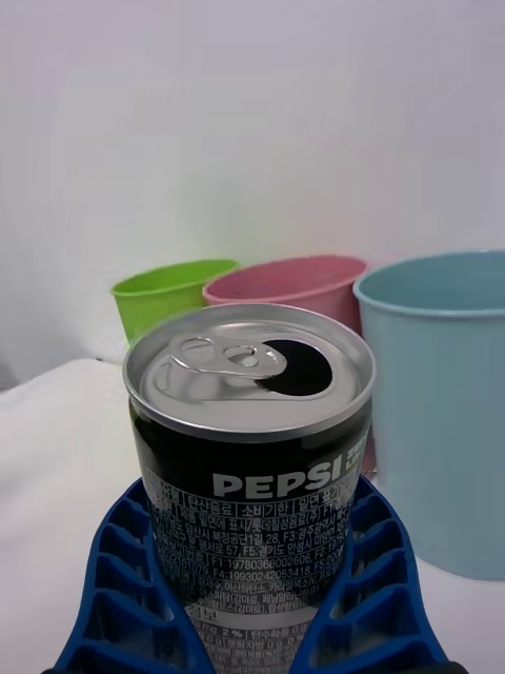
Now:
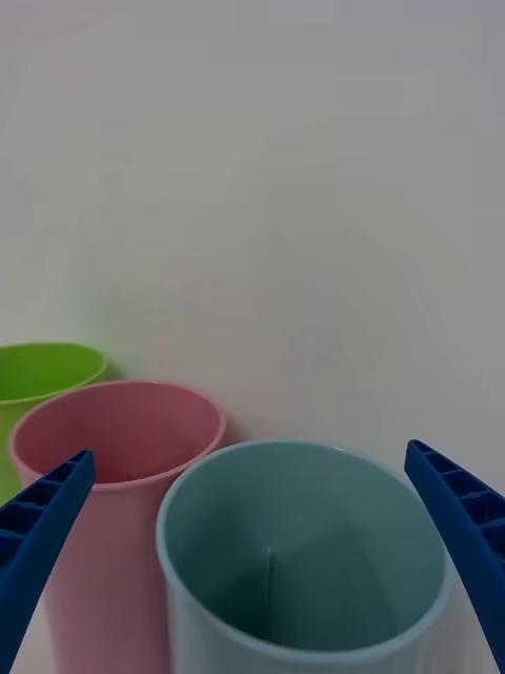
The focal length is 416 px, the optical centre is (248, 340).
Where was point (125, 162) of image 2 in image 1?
[227, 73]
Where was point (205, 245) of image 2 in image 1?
[316, 121]
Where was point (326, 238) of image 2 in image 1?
[433, 70]
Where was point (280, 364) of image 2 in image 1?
[402, 203]
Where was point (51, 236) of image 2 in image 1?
[160, 170]
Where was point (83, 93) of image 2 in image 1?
[178, 25]
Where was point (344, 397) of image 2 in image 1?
[468, 210]
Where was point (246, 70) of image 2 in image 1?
out of view
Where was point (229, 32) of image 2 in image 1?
out of view
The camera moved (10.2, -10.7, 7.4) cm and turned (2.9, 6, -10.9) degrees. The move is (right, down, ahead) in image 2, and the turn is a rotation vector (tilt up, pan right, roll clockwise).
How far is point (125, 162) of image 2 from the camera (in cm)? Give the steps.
Same point in image 1: (227, 73)
Lens distortion: small
With the camera's turn undone = (227, 73) rotated by (-2.9, -6, 10.9) degrees = (232, 97)
Disparity in x = 232 - 125 = 107 px
Pixels from centre = 232 - 248 = -16 px
Depth = (focal length × move right - pixels from centre × move ahead) / disparity = (416 × 10.2 - (-16) × 7.4) / 107 = (4243.2 - (-118.4)) / 107 = 4361.6 / 107 = 40.8 cm
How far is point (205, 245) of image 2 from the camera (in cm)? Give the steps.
Same point in image 1: (316, 121)
Lens distortion: small
With the camera's turn undone = (316, 121) rotated by (-2.9, -6, 10.9) degrees = (308, 162)
Disparity in x = 308 - 205 = 103 px
Pixels from centre = 308 - 248 = 60 px
Depth = (focal length × move right - pixels from centre × move ahead) / disparity = (416 × 10.2 - 60 × 7.4) / 103 = (4243.2 - 444) / 103 = 3799.2 / 103 = 36.9 cm
